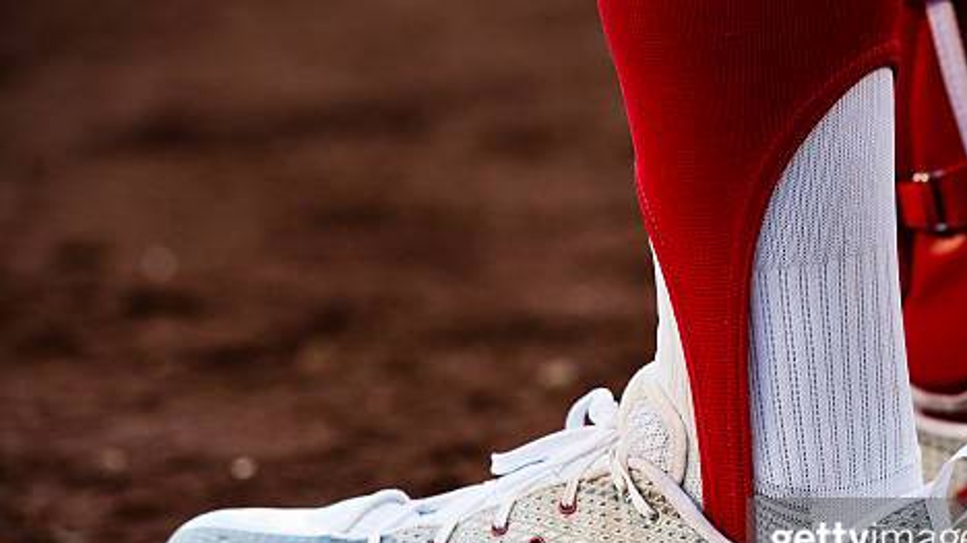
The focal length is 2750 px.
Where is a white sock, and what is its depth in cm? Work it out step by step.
Pixel: (833, 314)
Endpoints: (825, 496), (862, 79)
Span in the image = √((862 − 825)² + (496 − 79)²) = 419 px
True span ≈ 15.0 cm
Distance from the camera = focal length × true span ÷ span in the image = 2750 × 15.0 ÷ 419 = 98.4 cm
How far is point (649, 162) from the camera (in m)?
0.98
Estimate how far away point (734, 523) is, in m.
0.99
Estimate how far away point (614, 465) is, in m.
1.01
